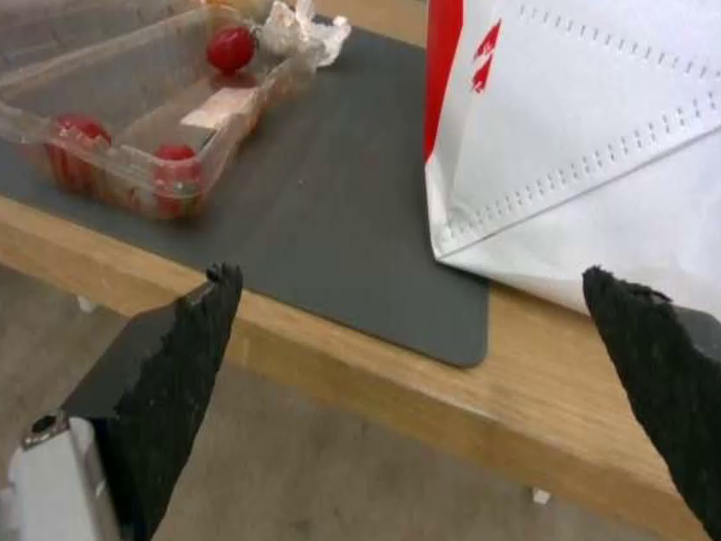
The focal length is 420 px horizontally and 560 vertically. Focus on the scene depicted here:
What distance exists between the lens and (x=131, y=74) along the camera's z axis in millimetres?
275

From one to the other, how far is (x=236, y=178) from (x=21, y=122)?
0.095m

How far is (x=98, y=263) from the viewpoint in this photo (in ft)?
0.639

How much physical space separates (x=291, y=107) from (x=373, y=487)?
0.755 metres

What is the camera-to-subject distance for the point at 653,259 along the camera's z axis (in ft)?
0.580

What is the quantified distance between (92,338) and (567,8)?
1.277m

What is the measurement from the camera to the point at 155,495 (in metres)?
0.088

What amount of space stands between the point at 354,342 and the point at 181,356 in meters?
0.089

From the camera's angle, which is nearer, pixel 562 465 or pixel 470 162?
pixel 562 465

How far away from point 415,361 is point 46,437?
0.130 m

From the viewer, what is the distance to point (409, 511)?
90.0cm

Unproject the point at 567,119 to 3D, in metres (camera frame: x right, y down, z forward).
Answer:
(0.089, -0.048, 0.175)

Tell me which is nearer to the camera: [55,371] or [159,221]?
[159,221]

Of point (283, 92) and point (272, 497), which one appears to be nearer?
point (283, 92)

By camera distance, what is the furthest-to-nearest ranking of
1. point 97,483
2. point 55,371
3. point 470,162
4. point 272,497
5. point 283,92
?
point 55,371, point 272,497, point 283,92, point 470,162, point 97,483

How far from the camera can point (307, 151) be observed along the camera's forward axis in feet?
0.923

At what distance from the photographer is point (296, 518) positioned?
33.17 inches

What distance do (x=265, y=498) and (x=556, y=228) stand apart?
0.815 meters

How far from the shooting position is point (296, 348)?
178 millimetres

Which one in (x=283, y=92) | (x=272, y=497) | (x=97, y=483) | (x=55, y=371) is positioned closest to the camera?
(x=97, y=483)

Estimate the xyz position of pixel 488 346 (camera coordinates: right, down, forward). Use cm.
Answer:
(5.9, 2.6, 19.0)

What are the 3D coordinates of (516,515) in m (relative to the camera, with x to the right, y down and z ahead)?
(0.363, 0.428, 0.945)

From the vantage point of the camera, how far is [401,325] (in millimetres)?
190
